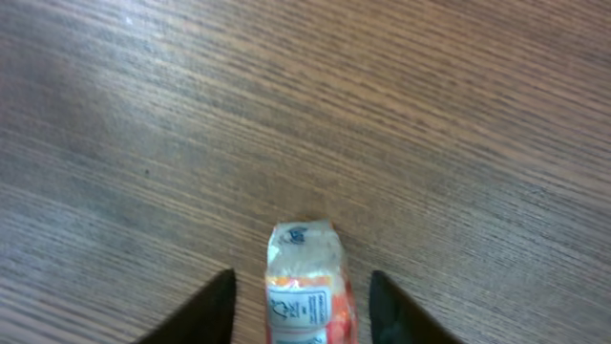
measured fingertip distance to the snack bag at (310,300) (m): 0.011
